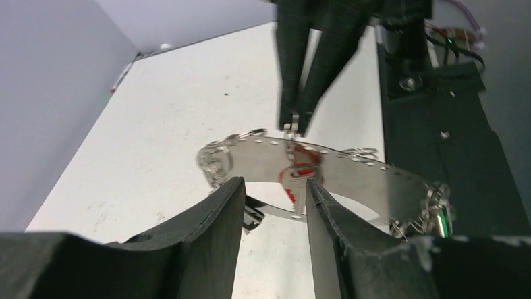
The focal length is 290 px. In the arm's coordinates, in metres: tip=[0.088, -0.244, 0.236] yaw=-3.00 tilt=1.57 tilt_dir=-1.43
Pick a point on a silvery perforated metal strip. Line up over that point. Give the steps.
Silvery perforated metal strip: at (388, 189)
Going straight down, the gripper lands at: (345, 291)
Gap right in the image ~ 0.057 m
Gap up in the image ~ 0.014 m
Image right, in the arm's axes = (cos(yaw), sin(yaw)) = (cos(-3.00), sin(-3.00)) = (-0.990, -0.141)
Image up, in the arm's axes = (-sin(yaw), cos(yaw)) = (0.141, -0.990)
Move = gap right * image right + gap up * image up = 0.057 * (-0.990, -0.141) + 0.014 * (0.141, -0.990) = (-0.054, -0.022) m
Goal = tip + move = (0.088, -0.244) + (-0.054, -0.022) = (0.034, -0.266) m
Length of the move = sqrt((-0.054)**2 + (-0.022)**2) = 0.058 m
Already lined up (within 0.02 m)? 0.058 >= 0.02, so no
